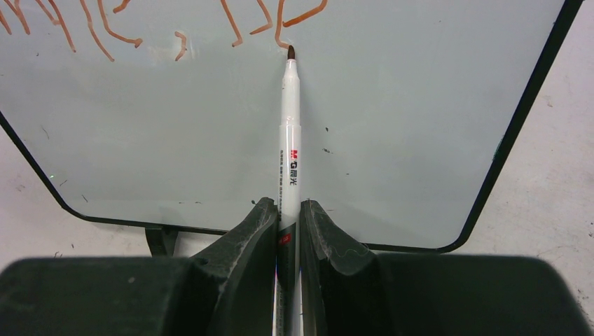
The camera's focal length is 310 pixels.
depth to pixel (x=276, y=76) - 14.9 cm
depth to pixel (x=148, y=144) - 18.7 cm
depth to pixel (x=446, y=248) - 20.5 cm
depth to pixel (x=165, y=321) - 2.8 cm
